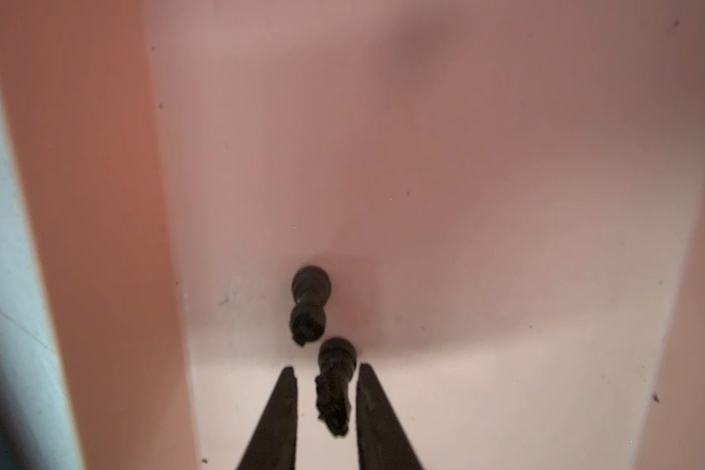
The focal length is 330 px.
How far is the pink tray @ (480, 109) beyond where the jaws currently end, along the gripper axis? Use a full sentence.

Projected onto the approach axis, the distance from the fingertips to the pink tray @ (480, 109) comes to 35 mm.

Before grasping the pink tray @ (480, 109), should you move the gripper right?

Yep.

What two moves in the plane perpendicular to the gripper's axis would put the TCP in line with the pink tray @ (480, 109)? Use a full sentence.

In the end effector's frame, pointing the fingers straight at the pink tray @ (480, 109) calls for a shift of 47 mm right and 66 mm up.

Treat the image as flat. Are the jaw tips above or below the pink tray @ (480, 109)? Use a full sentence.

In the image, the jaw tips are below the pink tray @ (480, 109).

